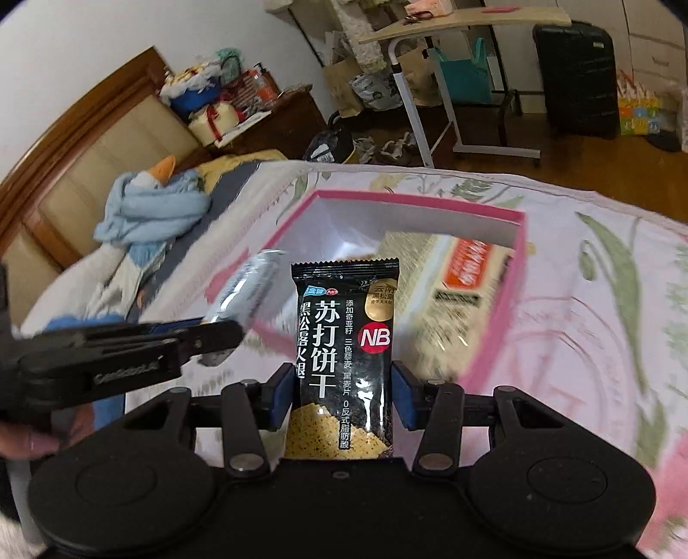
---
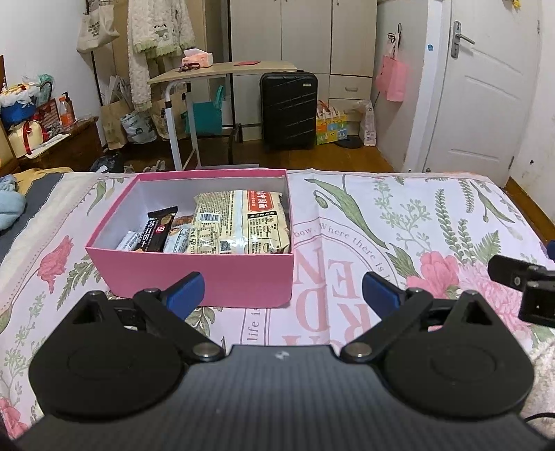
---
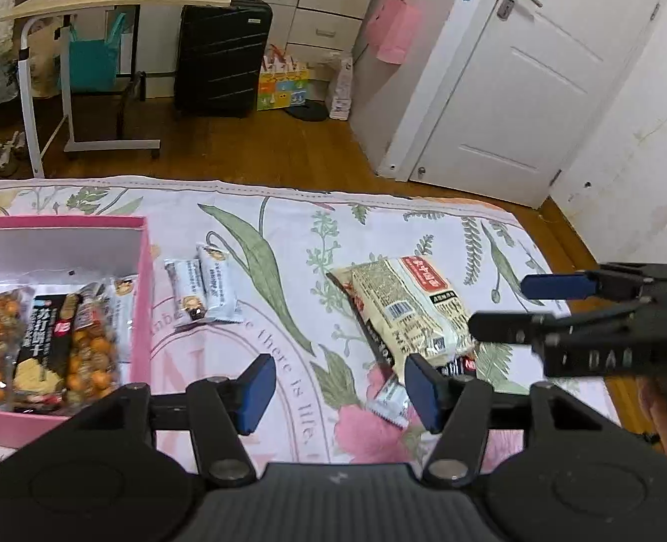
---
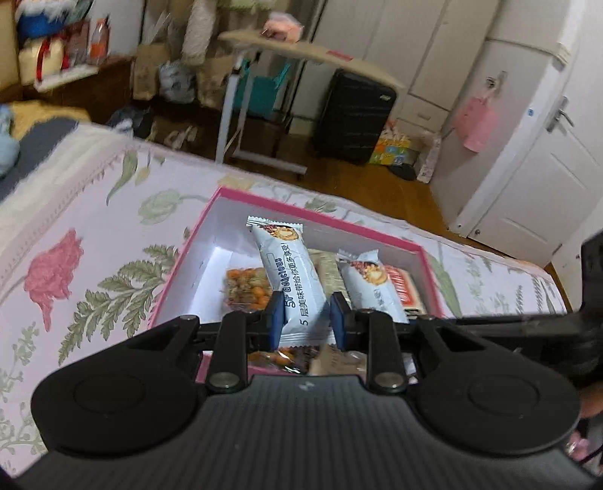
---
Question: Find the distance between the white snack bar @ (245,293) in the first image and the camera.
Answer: Maybe 21.8 cm.

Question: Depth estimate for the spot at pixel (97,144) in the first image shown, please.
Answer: Its depth is about 83.0 cm.

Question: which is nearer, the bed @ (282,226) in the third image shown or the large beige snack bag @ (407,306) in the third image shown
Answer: The large beige snack bag is closest.

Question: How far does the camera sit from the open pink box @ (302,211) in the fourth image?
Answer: I'd say 34.7 cm.

